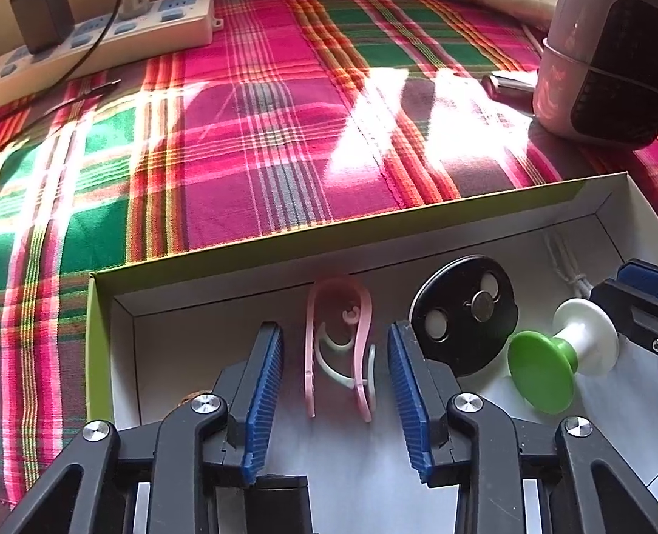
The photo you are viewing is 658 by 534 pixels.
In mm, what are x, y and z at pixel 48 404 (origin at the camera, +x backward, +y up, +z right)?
(-114, -59, -114)

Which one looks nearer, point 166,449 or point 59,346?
point 166,449

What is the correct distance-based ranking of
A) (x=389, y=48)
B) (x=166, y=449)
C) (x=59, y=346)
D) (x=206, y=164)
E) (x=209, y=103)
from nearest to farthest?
(x=166, y=449) < (x=59, y=346) < (x=206, y=164) < (x=209, y=103) < (x=389, y=48)

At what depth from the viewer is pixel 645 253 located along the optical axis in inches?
5.48

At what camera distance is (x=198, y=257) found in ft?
0.37

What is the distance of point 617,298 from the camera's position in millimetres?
110

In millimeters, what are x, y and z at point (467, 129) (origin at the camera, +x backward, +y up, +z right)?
(-200, 80, 82)

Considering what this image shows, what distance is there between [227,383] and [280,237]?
4.8 centimetres

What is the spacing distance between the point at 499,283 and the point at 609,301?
4.8 centimetres

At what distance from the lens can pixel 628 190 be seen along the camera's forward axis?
0.14m

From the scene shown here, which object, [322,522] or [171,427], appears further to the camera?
[322,522]

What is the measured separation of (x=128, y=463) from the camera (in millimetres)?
66

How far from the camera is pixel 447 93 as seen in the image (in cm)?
21.7

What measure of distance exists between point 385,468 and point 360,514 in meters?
0.02

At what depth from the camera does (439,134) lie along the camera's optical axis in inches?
7.71

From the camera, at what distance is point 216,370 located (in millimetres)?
127

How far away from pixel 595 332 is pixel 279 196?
5.62 inches

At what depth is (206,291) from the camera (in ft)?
0.43

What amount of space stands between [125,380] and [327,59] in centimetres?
23.3

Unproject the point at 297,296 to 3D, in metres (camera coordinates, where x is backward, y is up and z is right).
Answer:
(-0.141, -0.011, -0.012)

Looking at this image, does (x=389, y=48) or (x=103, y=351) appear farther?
(x=389, y=48)

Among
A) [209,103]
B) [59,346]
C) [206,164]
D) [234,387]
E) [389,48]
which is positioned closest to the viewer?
[234,387]

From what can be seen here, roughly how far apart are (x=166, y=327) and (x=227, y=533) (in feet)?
0.26
